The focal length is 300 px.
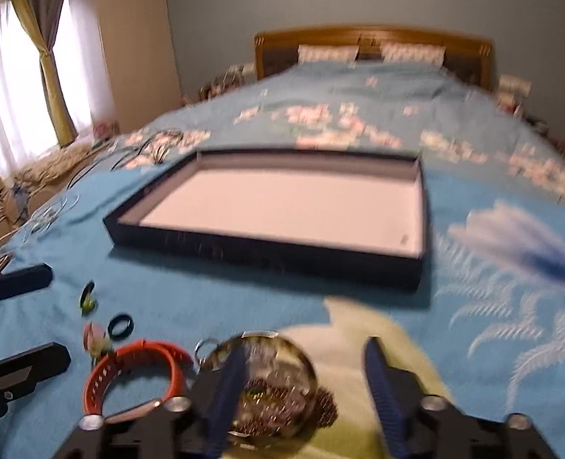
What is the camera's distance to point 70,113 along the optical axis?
6.543 feet

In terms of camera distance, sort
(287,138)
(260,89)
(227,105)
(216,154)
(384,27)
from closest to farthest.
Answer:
1. (216,154)
2. (287,138)
3. (227,105)
4. (260,89)
5. (384,27)

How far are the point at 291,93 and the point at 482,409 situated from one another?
116.6 centimetres

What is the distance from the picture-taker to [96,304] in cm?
21.5

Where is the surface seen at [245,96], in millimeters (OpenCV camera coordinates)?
(-193, -672, 1400)

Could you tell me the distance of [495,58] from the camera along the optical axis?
1507mm

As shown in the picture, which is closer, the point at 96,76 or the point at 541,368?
the point at 541,368

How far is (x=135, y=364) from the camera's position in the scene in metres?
0.16

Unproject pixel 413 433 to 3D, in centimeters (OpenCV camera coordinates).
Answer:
(3.4, 5.2, 5.9)

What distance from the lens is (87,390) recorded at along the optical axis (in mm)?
133

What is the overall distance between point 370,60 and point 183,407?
2.23m

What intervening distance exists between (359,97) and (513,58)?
1.58 meters

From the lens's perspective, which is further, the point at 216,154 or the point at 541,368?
the point at 216,154

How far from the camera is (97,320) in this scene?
20.0cm

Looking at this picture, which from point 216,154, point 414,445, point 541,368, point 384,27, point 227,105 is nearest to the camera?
point 414,445

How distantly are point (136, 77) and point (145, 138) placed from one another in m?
1.71

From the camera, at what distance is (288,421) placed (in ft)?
0.39

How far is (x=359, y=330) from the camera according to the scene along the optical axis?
16.6 cm

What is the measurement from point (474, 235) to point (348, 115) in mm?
721

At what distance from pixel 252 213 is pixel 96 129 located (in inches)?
106.07

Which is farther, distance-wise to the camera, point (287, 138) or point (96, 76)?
point (96, 76)

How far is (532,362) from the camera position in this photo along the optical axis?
11.9 centimetres

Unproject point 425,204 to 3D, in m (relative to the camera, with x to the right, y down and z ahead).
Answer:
(0.115, -0.024, 0.225)
